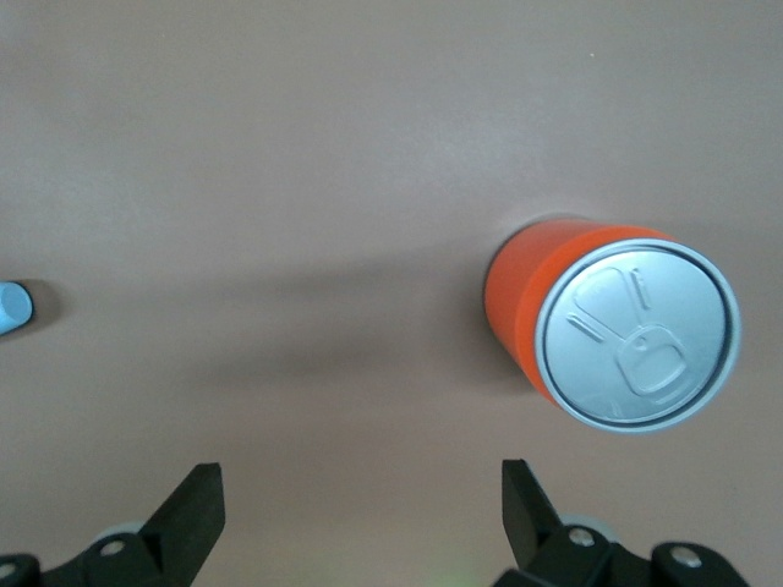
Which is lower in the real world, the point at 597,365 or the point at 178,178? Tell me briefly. The point at 178,178 is lower.
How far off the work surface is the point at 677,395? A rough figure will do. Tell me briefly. It's 20 cm up.
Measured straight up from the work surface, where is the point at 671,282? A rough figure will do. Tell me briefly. Its height is 21 cm.
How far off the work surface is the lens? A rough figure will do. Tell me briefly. The camera is at 58 cm.
